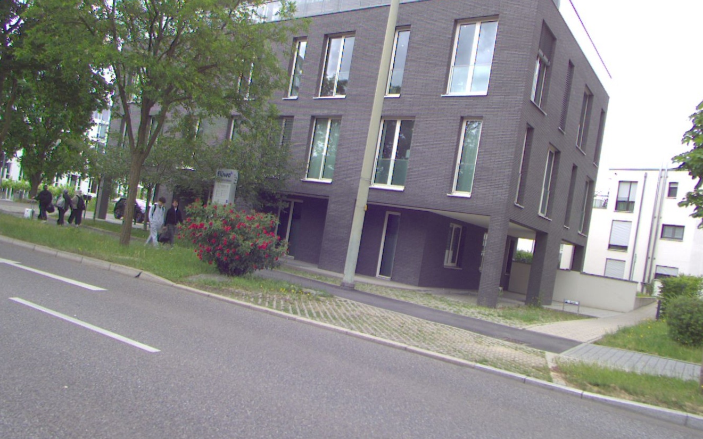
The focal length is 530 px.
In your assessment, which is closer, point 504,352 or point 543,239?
point 504,352

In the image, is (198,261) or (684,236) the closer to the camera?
(198,261)

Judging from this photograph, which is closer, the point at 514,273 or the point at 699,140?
the point at 699,140

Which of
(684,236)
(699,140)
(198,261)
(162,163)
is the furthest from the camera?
(684,236)

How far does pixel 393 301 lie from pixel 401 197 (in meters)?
6.68

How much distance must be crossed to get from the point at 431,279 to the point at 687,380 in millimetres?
13395

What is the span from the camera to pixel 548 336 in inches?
450

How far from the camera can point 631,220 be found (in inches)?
1493

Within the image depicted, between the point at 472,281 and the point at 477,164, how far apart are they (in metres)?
7.99

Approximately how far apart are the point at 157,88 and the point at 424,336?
33.0ft

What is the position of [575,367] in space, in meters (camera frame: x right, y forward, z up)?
(3.35, 7.69, -2.13)

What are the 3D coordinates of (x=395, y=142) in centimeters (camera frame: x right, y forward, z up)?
(170, 2035, 285)

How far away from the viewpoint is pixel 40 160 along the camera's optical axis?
4128 centimetres

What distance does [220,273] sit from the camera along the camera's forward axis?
40.1ft

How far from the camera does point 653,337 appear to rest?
12468 millimetres

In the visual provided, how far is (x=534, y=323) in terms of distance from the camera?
1440 centimetres

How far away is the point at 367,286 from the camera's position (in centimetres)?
1774

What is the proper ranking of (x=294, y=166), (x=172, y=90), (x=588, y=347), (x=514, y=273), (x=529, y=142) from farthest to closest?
1. (x=514, y=273)
2. (x=294, y=166)
3. (x=529, y=142)
4. (x=172, y=90)
5. (x=588, y=347)

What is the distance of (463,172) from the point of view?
18.6 meters

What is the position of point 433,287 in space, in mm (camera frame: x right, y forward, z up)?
(3378, 21298, -2666)

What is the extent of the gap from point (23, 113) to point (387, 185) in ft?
106

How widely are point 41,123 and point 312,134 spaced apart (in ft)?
88.5

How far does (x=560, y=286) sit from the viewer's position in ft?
87.7
